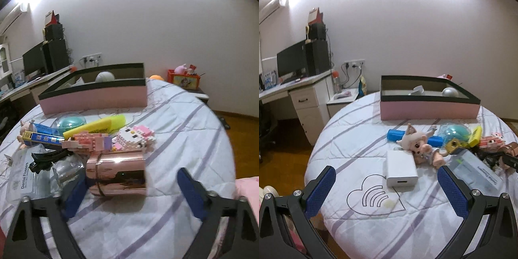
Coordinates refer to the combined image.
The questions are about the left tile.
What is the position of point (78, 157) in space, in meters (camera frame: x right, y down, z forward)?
(-0.059, 0.031, 0.131)

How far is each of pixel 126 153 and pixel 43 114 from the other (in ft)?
1.015

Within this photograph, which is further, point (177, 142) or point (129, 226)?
point (177, 142)

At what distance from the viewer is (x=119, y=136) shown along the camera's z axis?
0.497 feet

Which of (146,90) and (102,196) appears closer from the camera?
(102,196)

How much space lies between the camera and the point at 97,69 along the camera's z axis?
0.422m

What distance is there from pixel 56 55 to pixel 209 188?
1500 mm

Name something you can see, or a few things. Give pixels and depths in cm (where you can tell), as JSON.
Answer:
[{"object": "glass jar", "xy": [68, 171]}, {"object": "dental flosser box", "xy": [24, 179]}, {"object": "pink brick cat", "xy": [134, 137], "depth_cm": 14.5}, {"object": "black hair clip", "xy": [46, 159], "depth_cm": 11.1}, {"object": "yellow bar", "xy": [100, 127], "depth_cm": 17.9}, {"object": "rose-gold cylinder", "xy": [118, 175], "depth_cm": 9.6}]

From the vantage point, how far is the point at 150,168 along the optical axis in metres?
0.135

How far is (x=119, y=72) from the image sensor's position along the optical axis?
0.419 meters

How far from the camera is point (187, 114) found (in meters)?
0.216

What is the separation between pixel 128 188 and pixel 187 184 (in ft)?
0.159

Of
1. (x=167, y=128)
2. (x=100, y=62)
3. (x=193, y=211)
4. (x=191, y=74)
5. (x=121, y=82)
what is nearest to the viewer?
(x=193, y=211)

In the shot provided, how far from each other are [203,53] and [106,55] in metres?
1.106

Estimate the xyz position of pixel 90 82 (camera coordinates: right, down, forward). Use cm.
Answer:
(-15.1, -18.4, 44.0)

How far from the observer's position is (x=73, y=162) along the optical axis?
0.127 meters

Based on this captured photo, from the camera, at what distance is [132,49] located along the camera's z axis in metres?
1.127

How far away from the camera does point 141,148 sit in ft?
0.476
